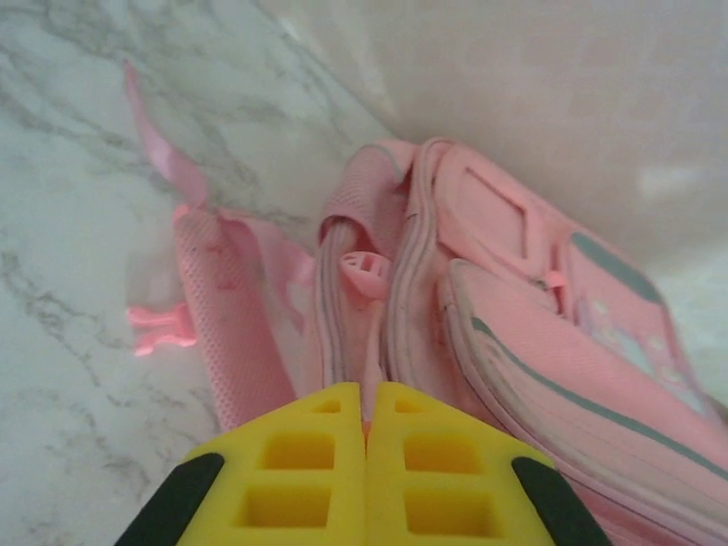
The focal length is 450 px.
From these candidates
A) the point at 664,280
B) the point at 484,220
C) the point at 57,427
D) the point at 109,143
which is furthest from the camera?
the point at 664,280

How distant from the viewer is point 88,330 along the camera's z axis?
241 millimetres

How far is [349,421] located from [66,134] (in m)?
0.29

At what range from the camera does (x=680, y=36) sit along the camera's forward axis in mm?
328

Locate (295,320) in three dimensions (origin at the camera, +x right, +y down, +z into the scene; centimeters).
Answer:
(-4.6, 3.4, 30.5)

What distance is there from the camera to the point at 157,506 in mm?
53

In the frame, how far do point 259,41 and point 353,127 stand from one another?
11.4 cm

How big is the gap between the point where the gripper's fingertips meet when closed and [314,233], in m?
0.28

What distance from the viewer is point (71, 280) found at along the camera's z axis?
245 mm

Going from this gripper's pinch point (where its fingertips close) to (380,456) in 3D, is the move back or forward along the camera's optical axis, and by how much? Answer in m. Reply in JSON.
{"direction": "back", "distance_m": 0.030}

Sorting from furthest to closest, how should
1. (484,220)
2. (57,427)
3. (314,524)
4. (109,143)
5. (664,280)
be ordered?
(664,280) → (484,220) → (109,143) → (57,427) → (314,524)

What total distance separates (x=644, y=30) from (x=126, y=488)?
1.497 feet

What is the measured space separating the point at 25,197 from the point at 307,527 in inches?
10.65

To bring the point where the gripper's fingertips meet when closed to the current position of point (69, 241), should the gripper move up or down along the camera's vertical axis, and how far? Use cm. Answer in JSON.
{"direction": "up", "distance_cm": 4.6}

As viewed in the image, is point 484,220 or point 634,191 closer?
point 484,220

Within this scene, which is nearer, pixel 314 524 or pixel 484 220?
pixel 314 524

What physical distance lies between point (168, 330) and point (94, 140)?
5.20 inches

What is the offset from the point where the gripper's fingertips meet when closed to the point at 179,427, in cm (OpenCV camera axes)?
(-10.5, 5.9, 15.5)

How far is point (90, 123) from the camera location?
11.18 inches

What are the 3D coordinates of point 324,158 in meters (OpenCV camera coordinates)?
(-0.034, -0.101, 0.400)

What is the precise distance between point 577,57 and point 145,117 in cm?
33.9

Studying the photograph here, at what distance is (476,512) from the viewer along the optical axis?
0.195 feet

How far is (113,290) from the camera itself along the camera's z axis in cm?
25.6

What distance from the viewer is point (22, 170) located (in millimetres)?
250

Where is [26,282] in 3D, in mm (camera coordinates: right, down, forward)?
(-177, 6, 232)

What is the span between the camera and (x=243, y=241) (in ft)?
0.99

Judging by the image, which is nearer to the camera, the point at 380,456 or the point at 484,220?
the point at 380,456
